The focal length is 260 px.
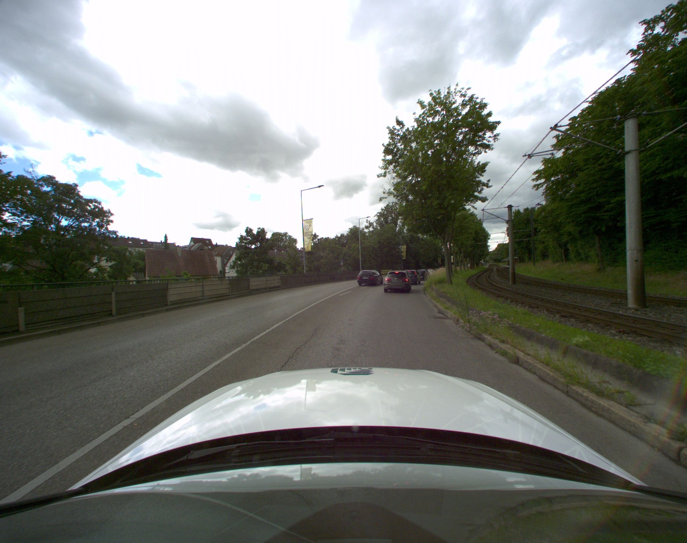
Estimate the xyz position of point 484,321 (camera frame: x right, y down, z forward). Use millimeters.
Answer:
(3332, 1246, 6291)

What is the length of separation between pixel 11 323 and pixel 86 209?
436 inches

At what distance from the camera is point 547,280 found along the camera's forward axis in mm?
25966

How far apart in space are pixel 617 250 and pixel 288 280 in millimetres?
28505

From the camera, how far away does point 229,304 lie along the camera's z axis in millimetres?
11592

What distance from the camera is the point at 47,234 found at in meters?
11.8

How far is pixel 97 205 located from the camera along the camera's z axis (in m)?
14.6

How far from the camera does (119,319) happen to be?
7605 mm

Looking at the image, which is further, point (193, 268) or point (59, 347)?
point (193, 268)

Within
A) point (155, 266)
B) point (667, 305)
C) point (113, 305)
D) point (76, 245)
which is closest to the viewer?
point (113, 305)

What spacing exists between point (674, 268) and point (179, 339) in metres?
27.7

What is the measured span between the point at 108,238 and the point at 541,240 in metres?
54.5

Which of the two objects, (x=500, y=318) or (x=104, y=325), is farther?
(x=104, y=325)

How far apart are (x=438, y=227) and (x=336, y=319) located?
11940mm

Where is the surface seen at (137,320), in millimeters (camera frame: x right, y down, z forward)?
(-6454, 1535, 7886)

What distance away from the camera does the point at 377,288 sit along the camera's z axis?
21.8 metres

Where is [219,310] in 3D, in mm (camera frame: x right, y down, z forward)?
(-4998, 1546, 9967)

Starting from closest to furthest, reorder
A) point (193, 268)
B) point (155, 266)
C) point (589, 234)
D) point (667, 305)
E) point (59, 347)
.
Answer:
1. point (59, 347)
2. point (667, 305)
3. point (589, 234)
4. point (155, 266)
5. point (193, 268)

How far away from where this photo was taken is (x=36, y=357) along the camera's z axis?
4568 mm

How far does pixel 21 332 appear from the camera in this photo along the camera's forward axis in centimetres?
575

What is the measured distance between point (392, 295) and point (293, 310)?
7374 mm

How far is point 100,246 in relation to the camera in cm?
1504

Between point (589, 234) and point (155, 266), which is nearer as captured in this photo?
point (589, 234)
